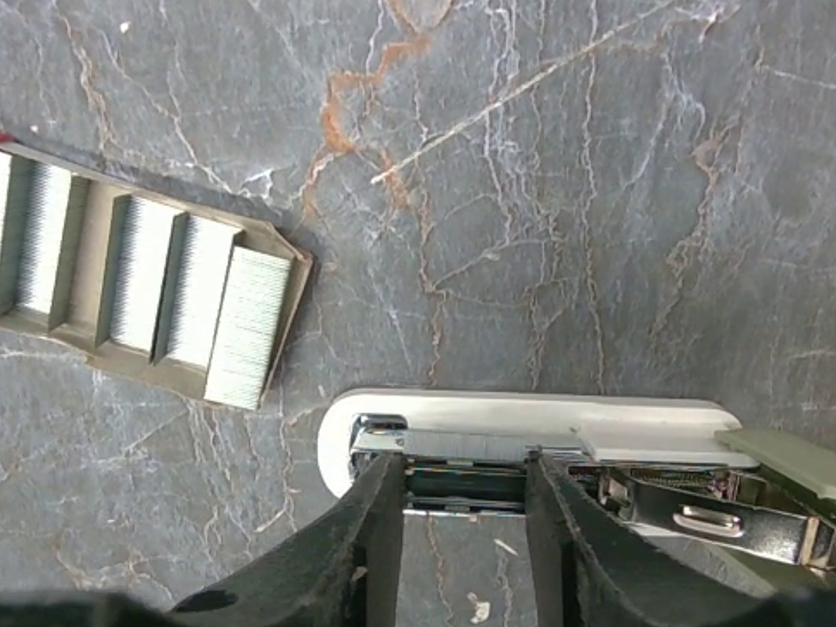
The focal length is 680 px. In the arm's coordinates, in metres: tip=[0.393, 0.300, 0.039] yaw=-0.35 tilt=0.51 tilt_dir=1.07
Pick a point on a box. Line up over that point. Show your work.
Box: at (114, 272)
Where the gripper would land: (463, 468)
Gap right in the image ≈ -0.076 m
Gap up in the image ≈ 0.042 m
Image right, in the arm's axes = (cos(yaw), sin(yaw)) = (cos(-0.35), sin(-0.35)) = (0.939, -0.343)
Image up, in the arm's axes = (-sin(yaw), cos(yaw)) = (0.343, 0.939)
Move = gap right × image right + gap up × image up = -0.076 × (0.939, -0.343) + 0.042 × (0.343, 0.939) = (-0.057, 0.066) m
New position = tip + move = (0.393, 0.300) + (-0.057, 0.066) = (0.336, 0.366) m
Length of the move = √((-0.057)² + 0.066²) = 0.087 m
Lined up before moving (within 0.02 m)? 0.087 ≥ 0.02, so no
